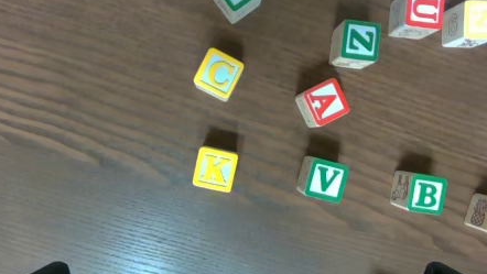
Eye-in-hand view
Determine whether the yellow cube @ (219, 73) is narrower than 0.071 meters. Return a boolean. True
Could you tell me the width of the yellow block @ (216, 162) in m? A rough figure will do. 0.03 meters.
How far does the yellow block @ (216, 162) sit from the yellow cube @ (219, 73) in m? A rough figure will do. 0.07 meters.
